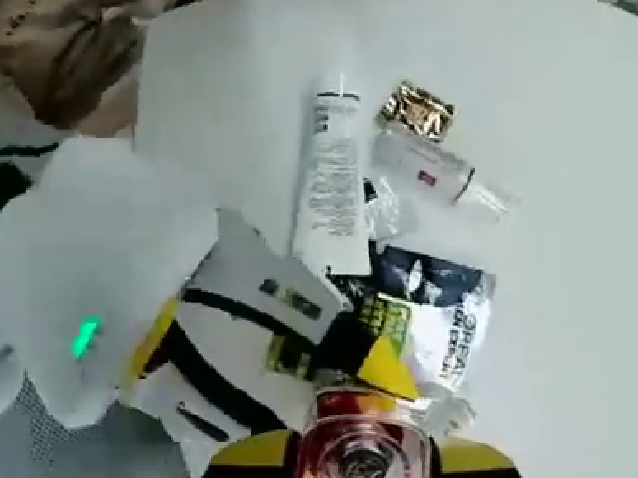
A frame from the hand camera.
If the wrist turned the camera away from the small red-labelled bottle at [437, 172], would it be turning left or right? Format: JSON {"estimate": "left"}
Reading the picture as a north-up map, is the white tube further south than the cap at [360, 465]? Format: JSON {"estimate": "no"}
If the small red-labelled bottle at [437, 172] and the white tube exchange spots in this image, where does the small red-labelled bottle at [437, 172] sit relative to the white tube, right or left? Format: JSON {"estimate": "left"}
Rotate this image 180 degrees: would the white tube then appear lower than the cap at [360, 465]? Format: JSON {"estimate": "yes"}
